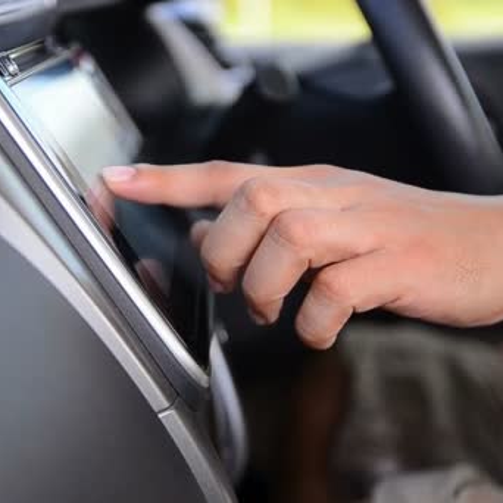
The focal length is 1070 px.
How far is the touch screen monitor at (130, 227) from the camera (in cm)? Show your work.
Edges: (18, 82), (208, 367)
Real size ≈ 16.4 cm
Size in the image = √((208 - 18)² + (367 - 82)²) = 343 px
Distance from the camera = focal length × real size / size in the image = 1070 × 16.4 / 343 = 51.2 cm
